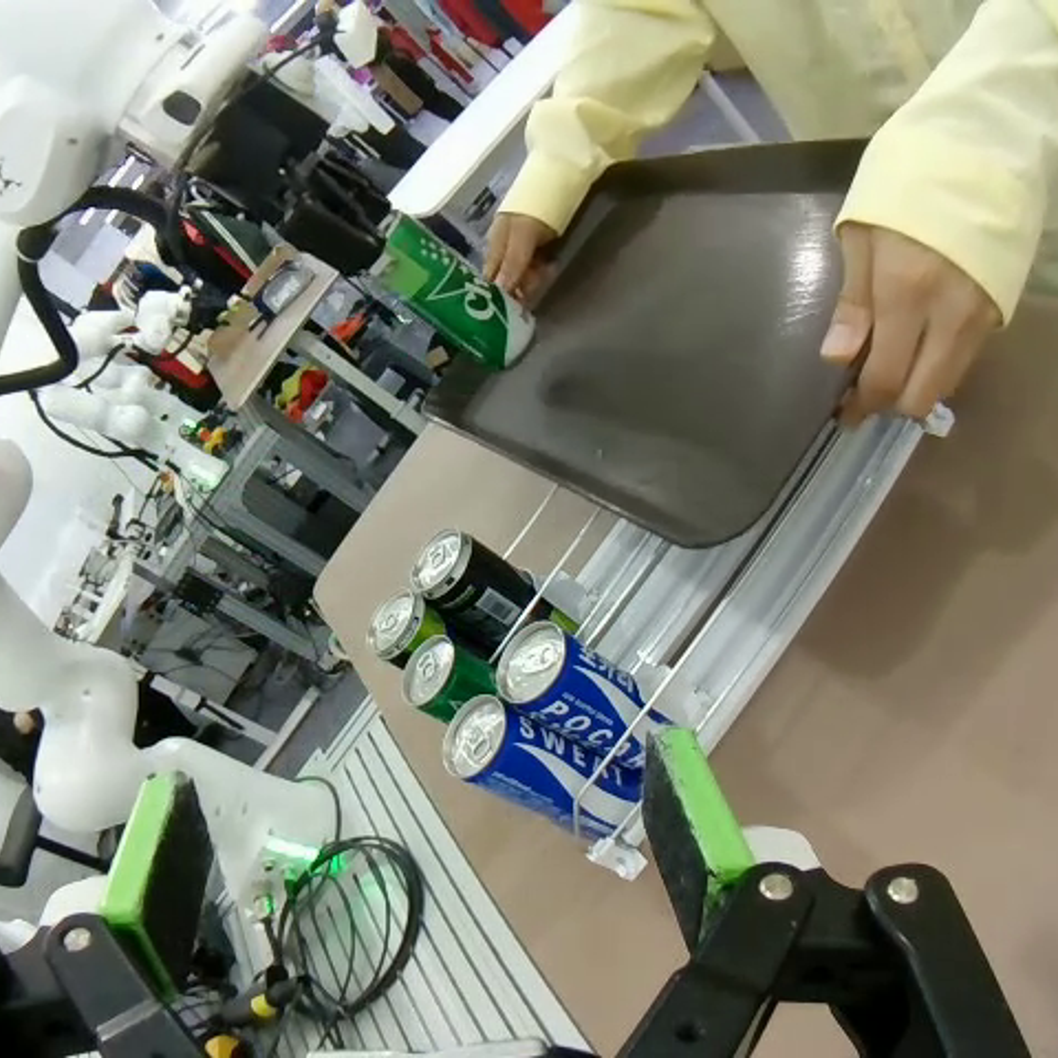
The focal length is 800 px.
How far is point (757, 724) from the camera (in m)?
0.481
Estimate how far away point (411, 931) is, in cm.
80.3
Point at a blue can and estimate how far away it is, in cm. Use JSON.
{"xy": [558, 684], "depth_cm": 43.4}
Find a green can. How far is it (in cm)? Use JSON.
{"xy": [446, 673], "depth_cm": 50.9}
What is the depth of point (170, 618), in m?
3.344
